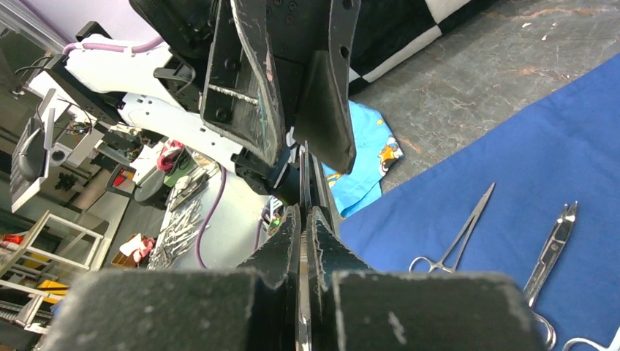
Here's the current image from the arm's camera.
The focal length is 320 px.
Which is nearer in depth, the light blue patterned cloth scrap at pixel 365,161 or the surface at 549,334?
The surface at 549,334
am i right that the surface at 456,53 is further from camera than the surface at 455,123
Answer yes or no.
Yes
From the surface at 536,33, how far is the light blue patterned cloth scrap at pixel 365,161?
11.5 in
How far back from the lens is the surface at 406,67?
23.0 in
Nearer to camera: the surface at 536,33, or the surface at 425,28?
The surface at 536,33
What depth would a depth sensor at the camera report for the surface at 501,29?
18.8 in
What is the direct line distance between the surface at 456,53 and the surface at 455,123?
6.1 in
